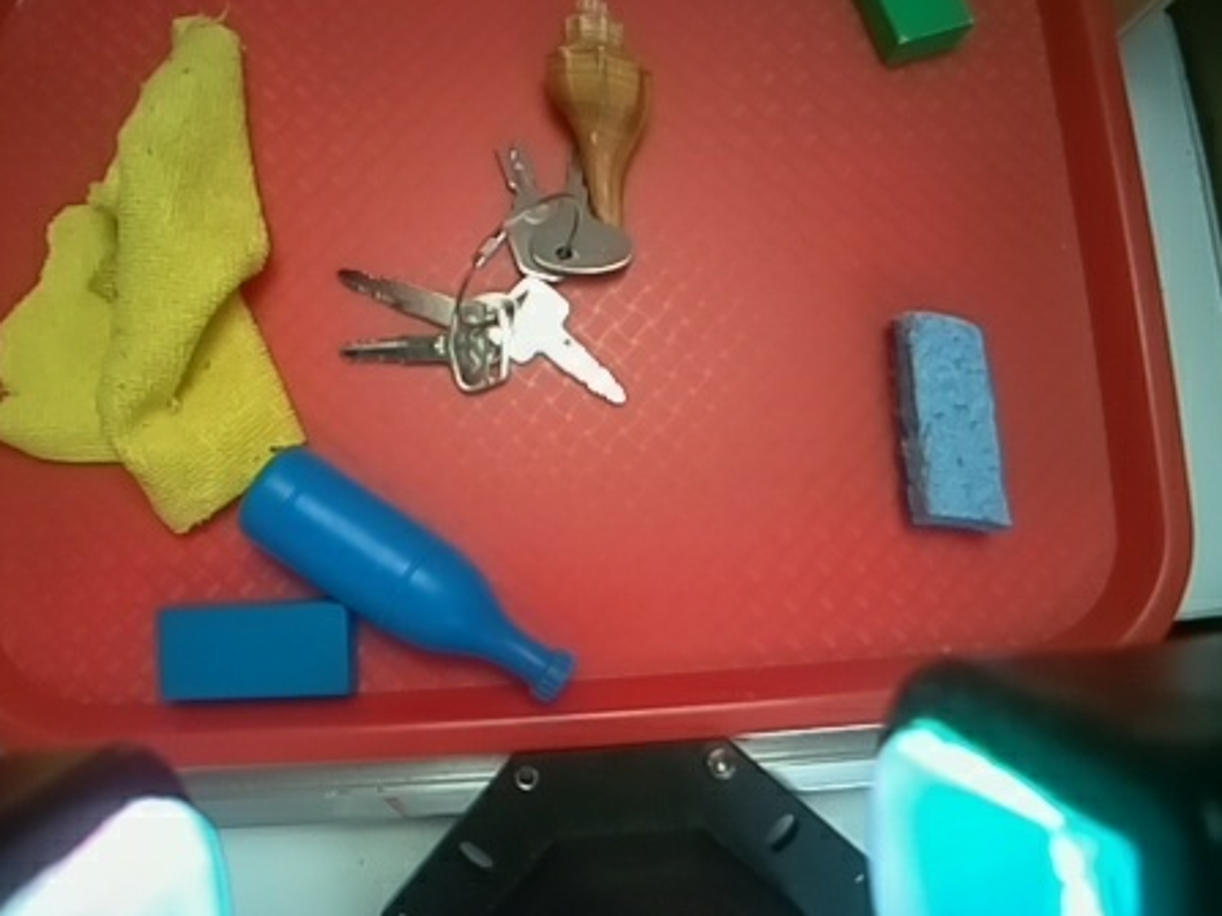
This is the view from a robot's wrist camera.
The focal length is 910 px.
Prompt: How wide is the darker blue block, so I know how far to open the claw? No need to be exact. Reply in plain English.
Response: The darker blue block is roughly 3 cm across.

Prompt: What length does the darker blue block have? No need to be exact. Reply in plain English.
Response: In real life, the darker blue block is about 7 cm long.

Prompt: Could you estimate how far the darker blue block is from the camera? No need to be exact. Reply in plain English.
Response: From the viewpoint of this photo, the darker blue block is 30 cm away.

